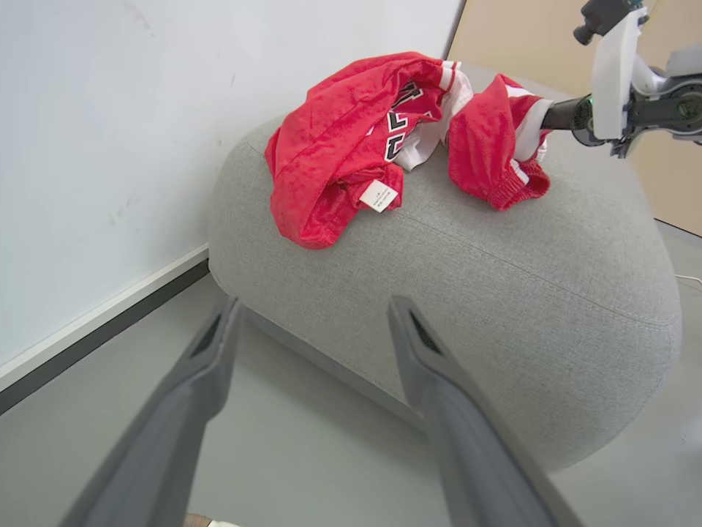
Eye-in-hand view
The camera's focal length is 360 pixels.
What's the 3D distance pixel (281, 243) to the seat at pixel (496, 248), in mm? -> Estimated: 234 mm.
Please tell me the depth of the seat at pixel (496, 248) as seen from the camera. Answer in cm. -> About 36.9 cm from the camera.
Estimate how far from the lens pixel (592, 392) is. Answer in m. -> 0.355 m.
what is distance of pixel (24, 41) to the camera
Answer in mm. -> 285 mm, roughly.
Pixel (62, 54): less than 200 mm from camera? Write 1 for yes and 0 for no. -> 0
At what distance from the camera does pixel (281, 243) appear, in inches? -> It's 16.9 in away.
